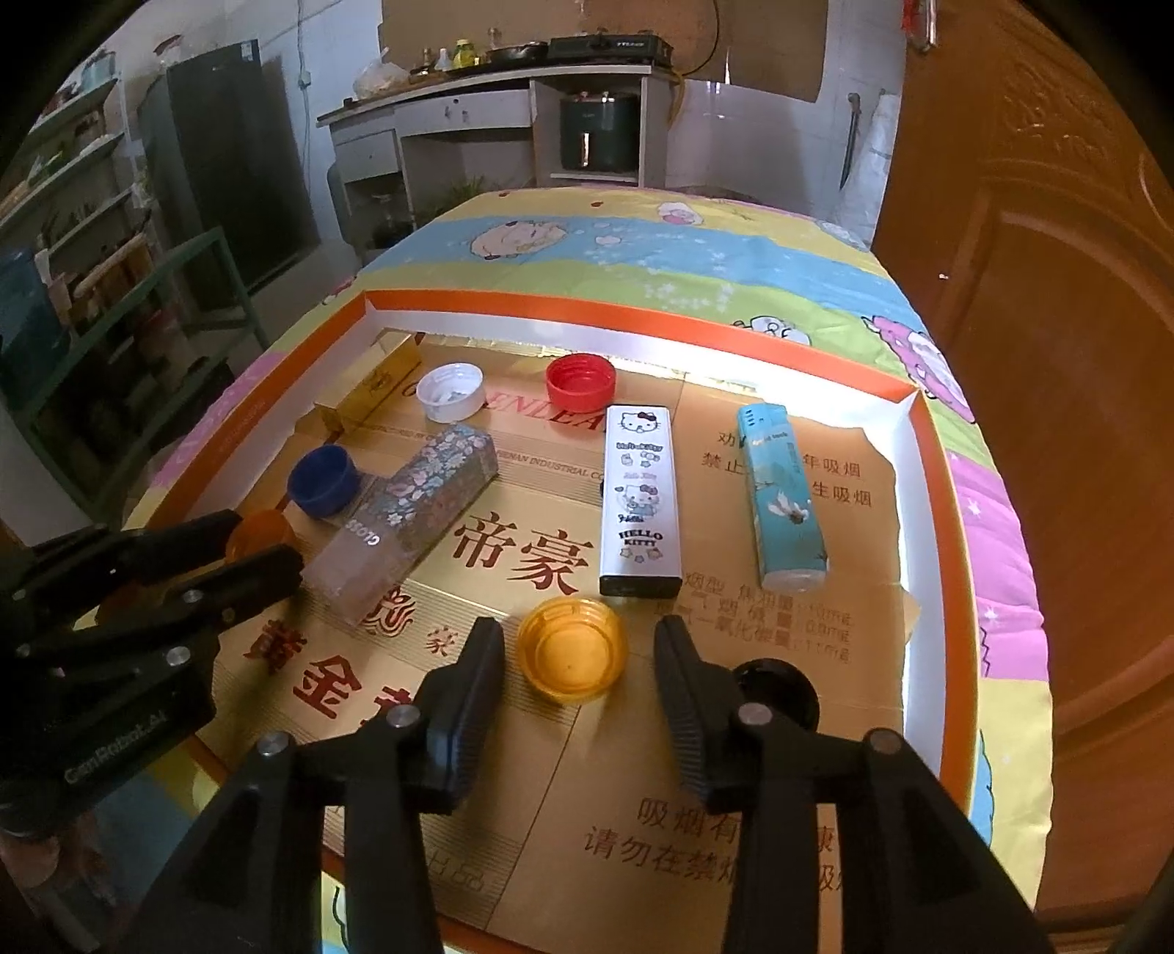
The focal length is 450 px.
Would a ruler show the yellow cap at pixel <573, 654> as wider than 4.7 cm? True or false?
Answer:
False
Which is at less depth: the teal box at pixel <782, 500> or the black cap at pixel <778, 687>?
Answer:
black cap
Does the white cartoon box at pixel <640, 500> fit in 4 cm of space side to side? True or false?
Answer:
True
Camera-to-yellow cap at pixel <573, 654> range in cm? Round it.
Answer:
12
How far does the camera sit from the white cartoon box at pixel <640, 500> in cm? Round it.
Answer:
15
